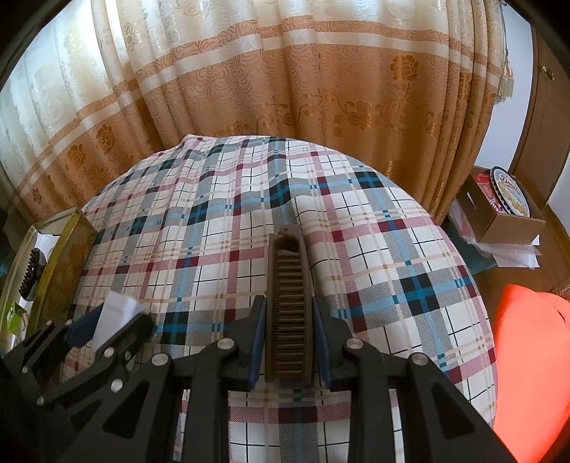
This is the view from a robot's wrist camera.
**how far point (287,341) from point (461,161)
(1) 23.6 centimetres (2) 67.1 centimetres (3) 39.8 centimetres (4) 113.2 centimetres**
(2) 67.1 centimetres

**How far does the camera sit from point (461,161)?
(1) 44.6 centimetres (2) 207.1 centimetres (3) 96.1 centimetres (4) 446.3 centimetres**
(1) 44.6 centimetres

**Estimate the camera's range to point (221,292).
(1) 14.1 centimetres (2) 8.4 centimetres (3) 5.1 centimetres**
(1) 14.1 centimetres

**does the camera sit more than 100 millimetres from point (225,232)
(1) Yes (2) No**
(1) Yes

